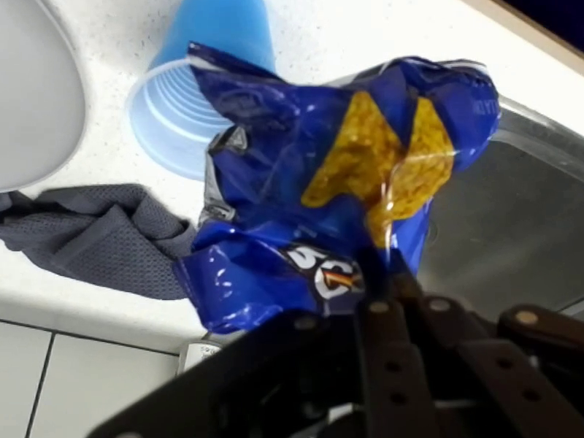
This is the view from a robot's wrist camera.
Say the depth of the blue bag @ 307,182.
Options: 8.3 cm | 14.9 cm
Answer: 14.9 cm
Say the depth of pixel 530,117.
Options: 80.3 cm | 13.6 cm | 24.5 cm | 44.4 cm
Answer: 44.4 cm
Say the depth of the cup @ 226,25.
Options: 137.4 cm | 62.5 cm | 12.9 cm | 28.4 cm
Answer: 28.4 cm
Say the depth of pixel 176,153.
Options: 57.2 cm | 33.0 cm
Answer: 33.0 cm
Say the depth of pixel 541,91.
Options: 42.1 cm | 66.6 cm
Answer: 42.1 cm
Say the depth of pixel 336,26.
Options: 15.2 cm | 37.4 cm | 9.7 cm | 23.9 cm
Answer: 37.4 cm
